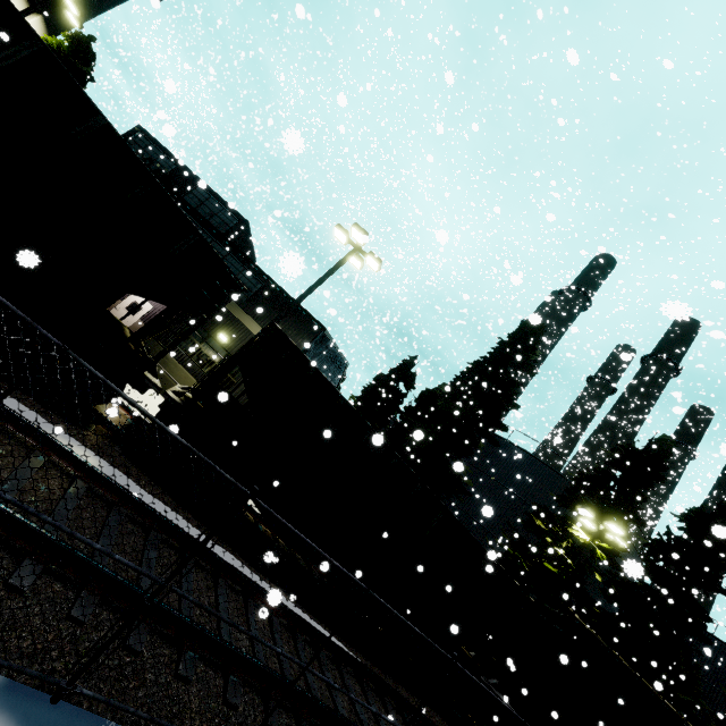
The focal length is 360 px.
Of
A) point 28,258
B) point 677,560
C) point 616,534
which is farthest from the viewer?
point 677,560

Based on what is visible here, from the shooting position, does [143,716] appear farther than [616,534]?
No

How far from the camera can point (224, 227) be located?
23.4 metres

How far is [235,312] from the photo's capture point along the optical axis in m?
18.4

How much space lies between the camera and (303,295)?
547 inches

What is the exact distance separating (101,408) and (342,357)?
1914cm

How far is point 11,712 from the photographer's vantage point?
115 inches

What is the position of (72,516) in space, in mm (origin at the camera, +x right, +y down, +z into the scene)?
(-3908, 2064, 4875)

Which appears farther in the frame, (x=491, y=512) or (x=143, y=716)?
(x=491, y=512)

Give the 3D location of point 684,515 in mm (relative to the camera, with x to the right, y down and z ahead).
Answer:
(18314, 8689, 20672)

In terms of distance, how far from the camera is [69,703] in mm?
3402

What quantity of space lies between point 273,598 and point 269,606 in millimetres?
5190

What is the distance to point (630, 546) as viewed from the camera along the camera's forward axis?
2450cm

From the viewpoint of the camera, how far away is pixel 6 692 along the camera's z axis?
2973 mm

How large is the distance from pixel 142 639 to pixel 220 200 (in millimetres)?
24997

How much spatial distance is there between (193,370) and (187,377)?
15.9 inches

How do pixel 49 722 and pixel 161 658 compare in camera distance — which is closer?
pixel 49 722

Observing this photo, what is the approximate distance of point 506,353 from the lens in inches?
958

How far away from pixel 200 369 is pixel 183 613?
1396 cm

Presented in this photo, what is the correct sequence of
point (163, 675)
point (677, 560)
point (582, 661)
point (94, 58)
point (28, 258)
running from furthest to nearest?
point (677, 560), point (94, 58), point (582, 661), point (163, 675), point (28, 258)

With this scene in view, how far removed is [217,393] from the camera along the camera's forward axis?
968cm

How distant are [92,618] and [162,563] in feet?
6.40

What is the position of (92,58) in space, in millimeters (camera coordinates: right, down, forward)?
(-13602, -15313, 18250)
